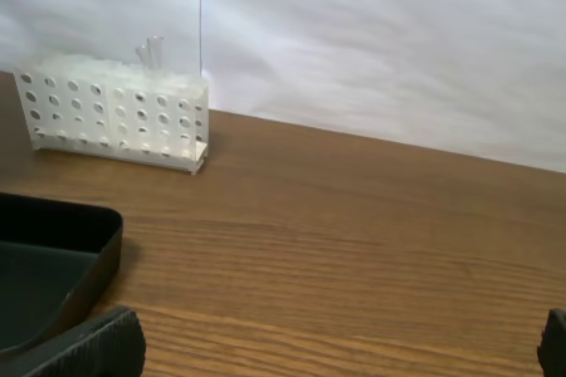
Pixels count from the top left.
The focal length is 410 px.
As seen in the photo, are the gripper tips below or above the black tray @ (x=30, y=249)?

Below

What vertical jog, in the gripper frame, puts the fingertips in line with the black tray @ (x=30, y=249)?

Down by 10.7 cm

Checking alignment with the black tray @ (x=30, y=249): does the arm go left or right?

Left

